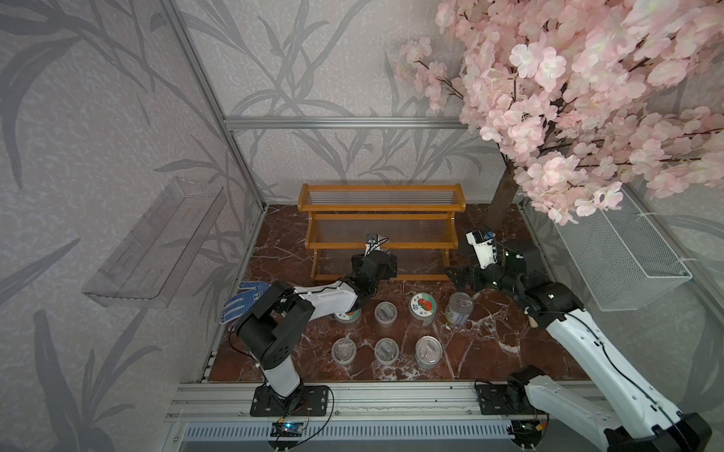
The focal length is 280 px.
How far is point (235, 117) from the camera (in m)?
0.954
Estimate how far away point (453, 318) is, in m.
0.868
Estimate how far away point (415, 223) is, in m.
1.171
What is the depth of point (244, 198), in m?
1.152
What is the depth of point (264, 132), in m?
1.009
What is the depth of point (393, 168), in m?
1.139
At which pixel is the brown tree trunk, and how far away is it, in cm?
(497, 214), 91.5 cm
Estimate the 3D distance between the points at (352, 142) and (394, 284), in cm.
54.9
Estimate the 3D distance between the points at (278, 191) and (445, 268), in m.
0.842
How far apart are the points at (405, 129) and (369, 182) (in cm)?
28.1
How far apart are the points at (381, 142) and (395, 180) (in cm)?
19.4
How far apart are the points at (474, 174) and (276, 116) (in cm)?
79.9
